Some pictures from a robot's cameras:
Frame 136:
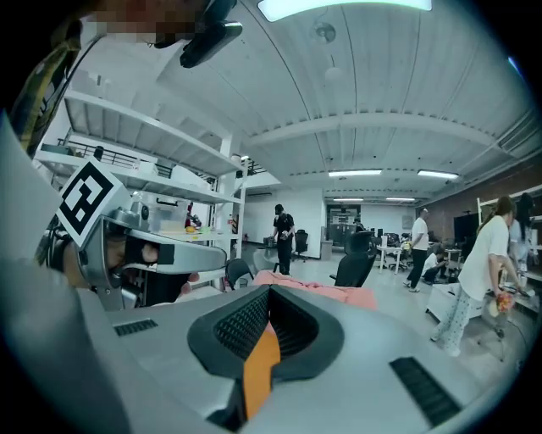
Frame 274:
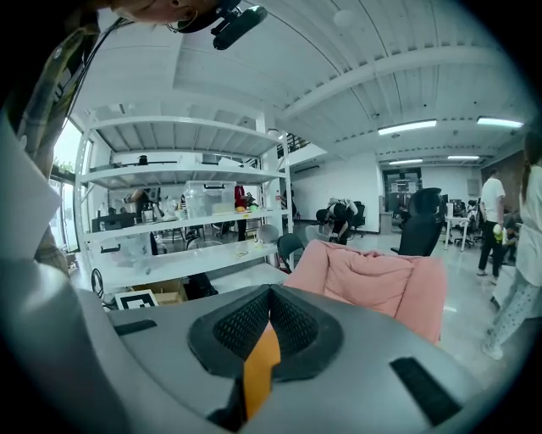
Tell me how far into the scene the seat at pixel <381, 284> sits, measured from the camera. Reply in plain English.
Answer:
0.38 m.
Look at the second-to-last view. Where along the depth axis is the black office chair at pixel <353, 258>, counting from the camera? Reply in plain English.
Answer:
It's roughly 0.72 m from the lens.
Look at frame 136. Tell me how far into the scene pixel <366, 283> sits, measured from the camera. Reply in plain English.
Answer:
2.40 m or so.
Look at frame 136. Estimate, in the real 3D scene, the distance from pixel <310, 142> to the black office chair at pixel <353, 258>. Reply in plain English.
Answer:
The distance is about 2.49 m.
